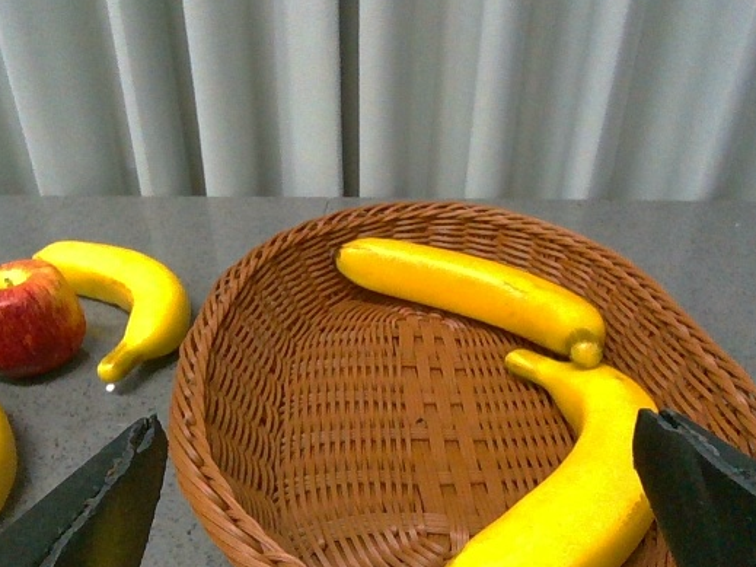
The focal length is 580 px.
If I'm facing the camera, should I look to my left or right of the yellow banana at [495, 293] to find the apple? right
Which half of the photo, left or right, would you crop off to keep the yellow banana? left
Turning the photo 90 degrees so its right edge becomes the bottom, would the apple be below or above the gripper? above
